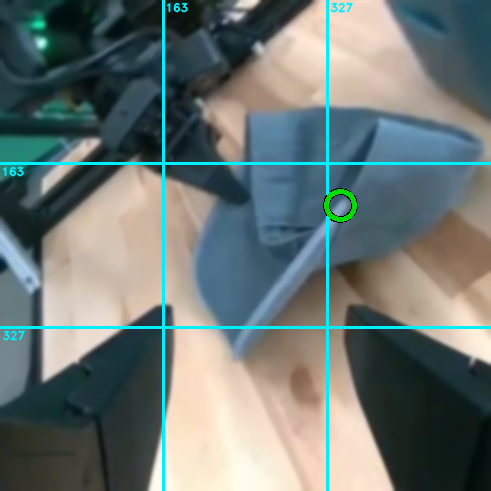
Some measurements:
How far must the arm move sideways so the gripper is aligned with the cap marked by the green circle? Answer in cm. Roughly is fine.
right by 6
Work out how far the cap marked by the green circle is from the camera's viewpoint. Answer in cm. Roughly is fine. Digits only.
27
